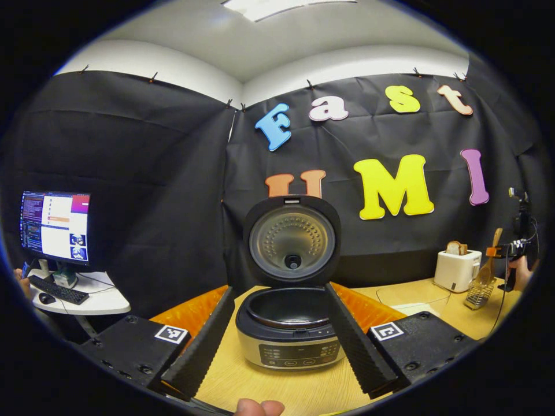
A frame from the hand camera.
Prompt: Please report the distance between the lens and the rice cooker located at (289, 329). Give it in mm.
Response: Approx. 204 millimetres

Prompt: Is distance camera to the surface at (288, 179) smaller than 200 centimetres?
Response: Yes

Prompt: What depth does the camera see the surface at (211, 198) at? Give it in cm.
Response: Approx. 95.6 centimetres

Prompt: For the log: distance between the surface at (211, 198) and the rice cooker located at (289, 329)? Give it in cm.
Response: Approx. 87.9 centimetres

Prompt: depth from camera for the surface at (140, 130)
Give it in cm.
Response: Approx. 62.4 centimetres

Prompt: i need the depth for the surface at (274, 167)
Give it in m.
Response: Approx. 0.951 metres

